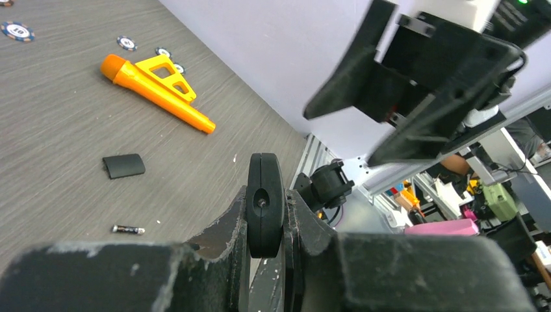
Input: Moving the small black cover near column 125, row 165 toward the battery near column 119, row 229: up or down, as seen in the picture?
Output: down
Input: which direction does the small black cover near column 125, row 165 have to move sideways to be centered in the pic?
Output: right
